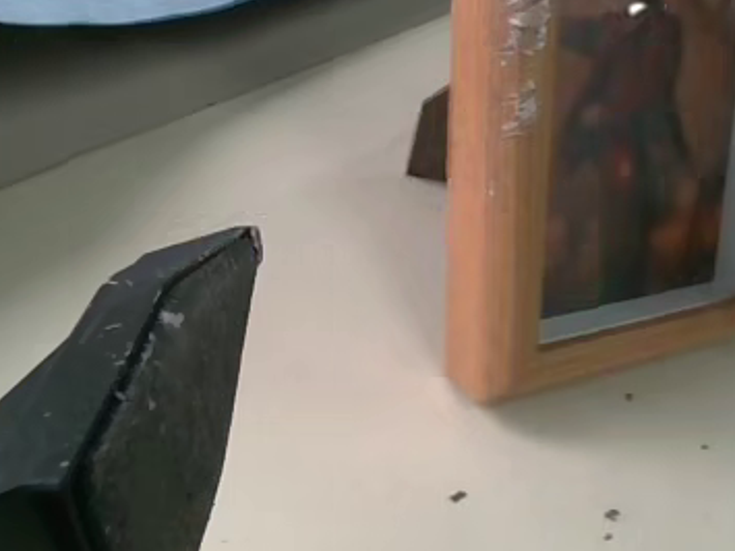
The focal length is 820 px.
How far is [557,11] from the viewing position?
209mm

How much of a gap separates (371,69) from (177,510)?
298mm

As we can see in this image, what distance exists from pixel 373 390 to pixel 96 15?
0.174m

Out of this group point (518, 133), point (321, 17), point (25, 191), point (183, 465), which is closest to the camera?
point (183, 465)

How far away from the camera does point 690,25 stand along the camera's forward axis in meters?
0.230

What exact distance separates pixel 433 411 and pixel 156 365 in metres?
0.168

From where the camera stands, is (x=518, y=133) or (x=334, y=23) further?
(x=334, y=23)

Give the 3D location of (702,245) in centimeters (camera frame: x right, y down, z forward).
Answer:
(11.0, -1.0, 25.7)

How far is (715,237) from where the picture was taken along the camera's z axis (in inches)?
10.17

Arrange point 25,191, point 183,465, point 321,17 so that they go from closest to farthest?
point 183,465 < point 25,191 < point 321,17

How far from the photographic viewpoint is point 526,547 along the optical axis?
0.208 metres

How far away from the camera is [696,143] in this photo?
0.802ft

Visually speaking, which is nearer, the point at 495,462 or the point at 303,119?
the point at 495,462

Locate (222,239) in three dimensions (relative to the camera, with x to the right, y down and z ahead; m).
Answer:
(-0.016, -0.004, 0.095)

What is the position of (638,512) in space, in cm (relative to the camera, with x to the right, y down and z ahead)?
(7.3, 6.4, 21.9)

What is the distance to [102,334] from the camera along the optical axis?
0.243 feet

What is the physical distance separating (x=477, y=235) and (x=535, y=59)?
0.164 feet

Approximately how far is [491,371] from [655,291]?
2.61 inches

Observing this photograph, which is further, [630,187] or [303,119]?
[303,119]

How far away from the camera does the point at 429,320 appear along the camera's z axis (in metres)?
0.259

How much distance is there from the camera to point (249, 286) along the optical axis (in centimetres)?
10.2

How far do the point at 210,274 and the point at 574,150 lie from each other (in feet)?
0.537

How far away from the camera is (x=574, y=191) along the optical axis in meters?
0.233
